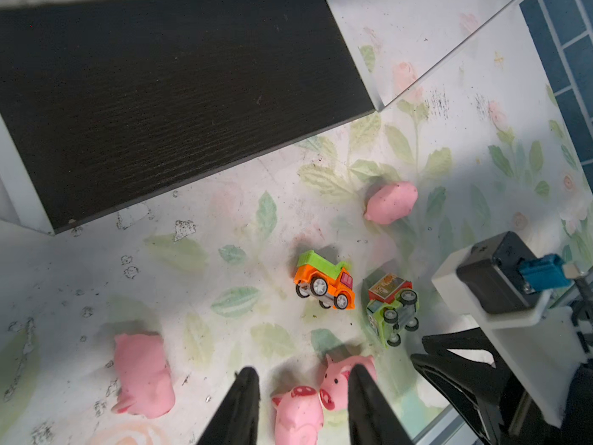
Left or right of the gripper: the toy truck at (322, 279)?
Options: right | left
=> right
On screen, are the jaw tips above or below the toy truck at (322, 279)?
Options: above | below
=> below
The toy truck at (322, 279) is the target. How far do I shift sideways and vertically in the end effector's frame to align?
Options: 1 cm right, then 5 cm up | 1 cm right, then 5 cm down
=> 1 cm right, then 5 cm down
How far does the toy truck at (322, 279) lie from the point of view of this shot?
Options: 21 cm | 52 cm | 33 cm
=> 21 cm
